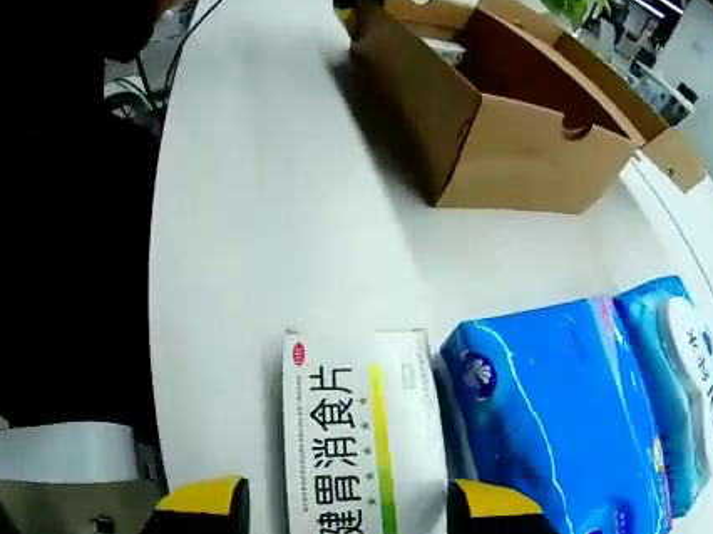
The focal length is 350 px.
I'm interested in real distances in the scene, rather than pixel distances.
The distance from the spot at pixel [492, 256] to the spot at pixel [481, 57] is 11.8 in.
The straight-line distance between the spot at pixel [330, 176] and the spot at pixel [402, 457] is 7.4 in.
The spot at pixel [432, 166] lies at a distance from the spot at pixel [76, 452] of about 14.0 in.
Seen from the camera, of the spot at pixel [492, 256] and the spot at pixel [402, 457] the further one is the spot at pixel [492, 256].
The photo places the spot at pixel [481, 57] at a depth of 14.3 in.
